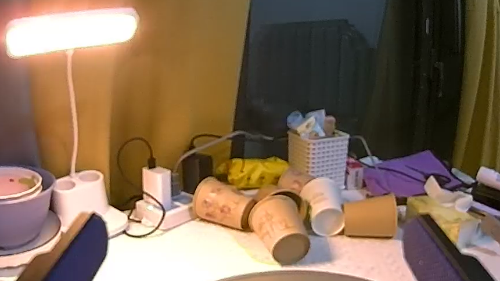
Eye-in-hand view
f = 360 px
In the camera's view, which way would the desk lamp need to slide to line up with the tan paper cup near (278, 227): right or left? Right
Sweeping sideways from the photo's centre, which direction gets you to the edge without ever passing the desk lamp, left or right? Right
